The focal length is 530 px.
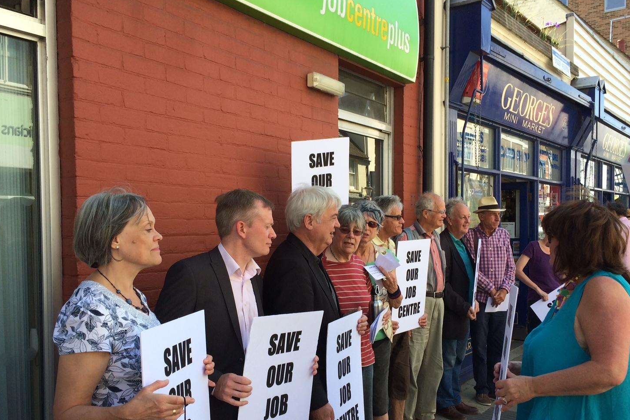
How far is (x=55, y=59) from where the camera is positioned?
271cm

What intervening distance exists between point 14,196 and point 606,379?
2717mm

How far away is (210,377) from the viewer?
2.39 metres

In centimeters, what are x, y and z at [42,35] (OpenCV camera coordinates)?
(-138, -88, 267)

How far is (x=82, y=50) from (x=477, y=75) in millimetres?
5055

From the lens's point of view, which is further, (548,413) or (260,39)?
(260,39)

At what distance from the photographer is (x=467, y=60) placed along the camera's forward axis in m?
6.21

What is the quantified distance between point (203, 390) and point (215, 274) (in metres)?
0.59

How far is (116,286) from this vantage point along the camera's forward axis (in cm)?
205

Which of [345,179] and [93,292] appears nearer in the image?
[93,292]

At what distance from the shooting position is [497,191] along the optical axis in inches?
305

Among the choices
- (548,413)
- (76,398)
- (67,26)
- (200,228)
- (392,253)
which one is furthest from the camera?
(392,253)

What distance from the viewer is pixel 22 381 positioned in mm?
2612

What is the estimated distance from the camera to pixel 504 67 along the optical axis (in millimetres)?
7481

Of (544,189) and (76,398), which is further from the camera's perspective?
(544,189)

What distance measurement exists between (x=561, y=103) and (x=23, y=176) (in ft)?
31.1

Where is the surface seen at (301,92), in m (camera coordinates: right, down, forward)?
(-0.10, -0.94, 4.23)

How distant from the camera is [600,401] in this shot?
6.54 feet

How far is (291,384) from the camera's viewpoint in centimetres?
252

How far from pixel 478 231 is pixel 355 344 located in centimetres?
314

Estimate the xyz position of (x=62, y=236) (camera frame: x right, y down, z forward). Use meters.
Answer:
(-1.30, 0.13, 2.71)

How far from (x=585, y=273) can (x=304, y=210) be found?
5.13 ft

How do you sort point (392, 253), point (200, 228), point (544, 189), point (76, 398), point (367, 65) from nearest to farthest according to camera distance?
point (76, 398), point (200, 228), point (392, 253), point (367, 65), point (544, 189)
